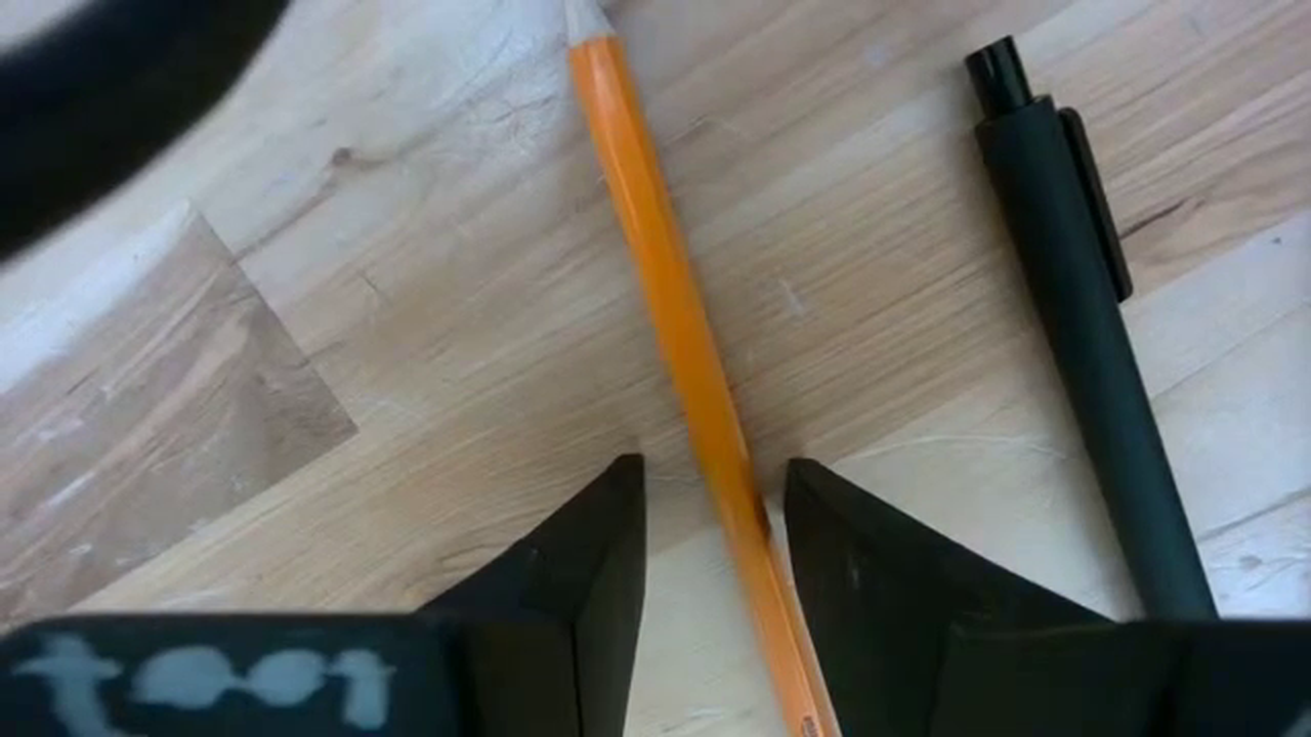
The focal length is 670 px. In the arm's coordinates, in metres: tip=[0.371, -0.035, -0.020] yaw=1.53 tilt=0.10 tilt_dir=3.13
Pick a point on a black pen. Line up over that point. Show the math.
Black pen: at (1084, 351)
Where the gripper would land: (721, 490)
Gap right in the image ~ 0.045 m
Gap up in the image ~ 0.027 m
Image right, in the arm's axes = (cos(yaw), sin(yaw)) = (cos(1.53), sin(1.53)) = (0.041, 0.999)
Image up, in the arm's axes = (-sin(yaw), cos(yaw)) = (-0.999, 0.041)
Move = gap right * image right + gap up * image up = 0.045 * (0.041, 0.999) + 0.027 * (-0.999, 0.041) = (-0.025, 0.046) m
Target = tip + move = (0.371, -0.035) + (-0.025, 0.046) = (0.346, 0.011) m
Distance to move = sqrt((-0.025)**2 + 0.046**2) = 0.052 m
Lined up before moving (within 0.02 m)? 0.052 >= 0.02, so no
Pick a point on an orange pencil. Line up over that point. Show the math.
Orange pencil: at (687, 369)
Where the gripper would land: (721, 490)
Gap right in the image ~ -0.007 m
Gap up in the image ~ 0.024 m
Image right, in the arm's axes = (cos(yaw), sin(yaw)) = (cos(1.53), sin(1.53)) = (0.041, 0.999)
Image up, in the arm's axes = (-sin(yaw), cos(yaw)) = (-0.999, 0.041)
Move = gap right * image right + gap up * image up = -0.007 * (0.041, 0.999) + 0.024 * (-0.999, 0.041) = (-0.024, -0.006) m
Target = tip + move = (0.371, -0.035) + (-0.024, -0.006) = (0.347, -0.041) m
Distance to move = sqrt((-0.024)**2 + (-0.006)**2) = 0.025 m
Lined up before moving (within 0.02 m)? 0.025 >= 0.02, so no
